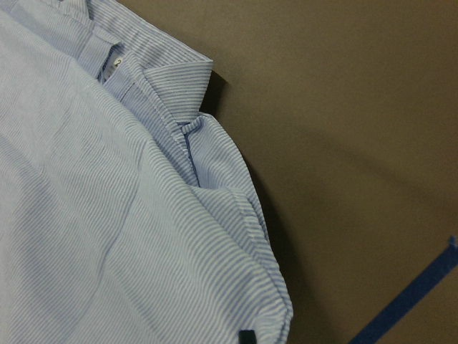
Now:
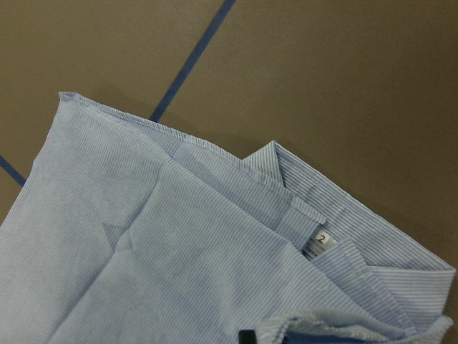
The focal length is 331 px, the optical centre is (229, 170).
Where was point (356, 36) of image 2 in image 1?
out of view
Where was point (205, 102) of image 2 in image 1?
out of view
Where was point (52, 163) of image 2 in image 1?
out of view
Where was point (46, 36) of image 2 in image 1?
out of view
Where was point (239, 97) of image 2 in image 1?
out of view
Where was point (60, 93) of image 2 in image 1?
out of view
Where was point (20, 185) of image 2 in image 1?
out of view
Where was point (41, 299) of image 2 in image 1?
out of view
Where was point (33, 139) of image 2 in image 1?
out of view
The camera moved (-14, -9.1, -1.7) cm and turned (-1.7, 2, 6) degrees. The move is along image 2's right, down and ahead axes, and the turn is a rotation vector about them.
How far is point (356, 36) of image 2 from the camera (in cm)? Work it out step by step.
Same point in image 1: out of view, so can't triangulate
Depth ≈ 28.0 cm
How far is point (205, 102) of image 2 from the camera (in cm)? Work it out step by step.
Same point in image 1: out of view, so can't triangulate
Depth ≈ 31.5 cm
